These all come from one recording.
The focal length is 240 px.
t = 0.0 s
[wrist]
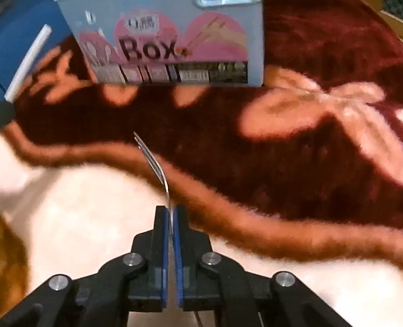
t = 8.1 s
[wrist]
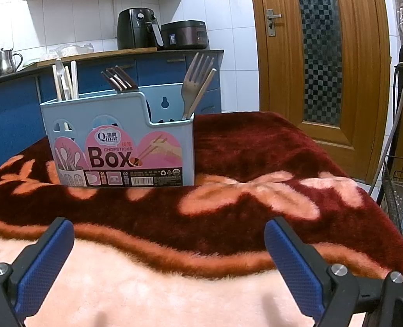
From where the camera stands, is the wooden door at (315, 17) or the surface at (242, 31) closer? I'd say the wooden door at (315, 17).
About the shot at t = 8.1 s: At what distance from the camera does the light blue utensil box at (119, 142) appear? I'd estimate 25.2cm.
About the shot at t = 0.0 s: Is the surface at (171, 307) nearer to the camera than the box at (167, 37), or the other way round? Closer: the surface at (171, 307)
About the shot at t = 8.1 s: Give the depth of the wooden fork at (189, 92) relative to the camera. Somewhere near 24.5cm.
